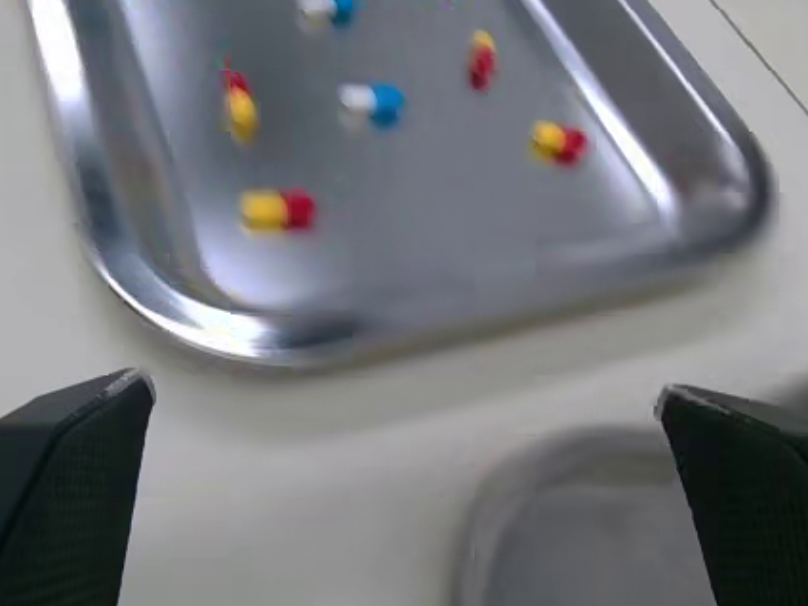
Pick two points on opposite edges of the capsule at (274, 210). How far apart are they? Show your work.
Real size ≈ 2.0 cm
Edges: (242, 210), (313, 210)
Size in pixels = 313 - 242 = 71 px
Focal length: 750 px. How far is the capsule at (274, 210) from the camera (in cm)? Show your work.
Depth = focal length × real size / size in pixels = 750 × 2.0 / 71 = 21.1 cm
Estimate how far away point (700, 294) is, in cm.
22.8
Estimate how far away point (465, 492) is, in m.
0.178
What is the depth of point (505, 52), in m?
0.269
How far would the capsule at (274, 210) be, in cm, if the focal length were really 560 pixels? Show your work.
Depth = focal length × real size / size in pixels = 560 × 2.0 / 71 = 15.8 cm
